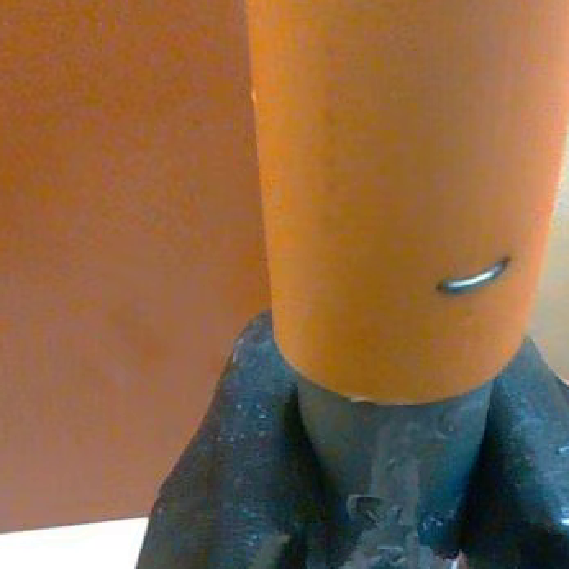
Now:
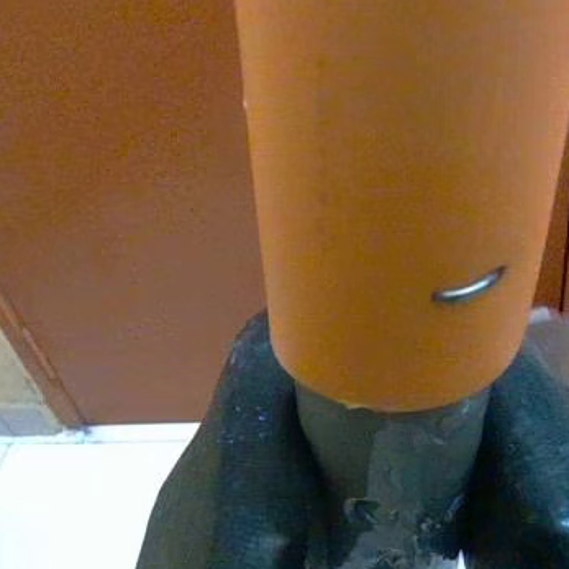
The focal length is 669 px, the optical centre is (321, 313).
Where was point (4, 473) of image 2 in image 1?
out of view
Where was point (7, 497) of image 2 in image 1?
out of view
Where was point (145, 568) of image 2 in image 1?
on the gripper
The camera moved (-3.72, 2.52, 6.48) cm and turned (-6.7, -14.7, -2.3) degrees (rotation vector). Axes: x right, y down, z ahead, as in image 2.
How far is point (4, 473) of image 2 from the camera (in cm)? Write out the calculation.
In image 1: out of view, so can't triangulate
Depth ≈ 108.7 cm
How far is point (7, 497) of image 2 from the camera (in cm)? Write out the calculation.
In image 1: out of view, so can't triangulate
Depth ≈ 104.8 cm
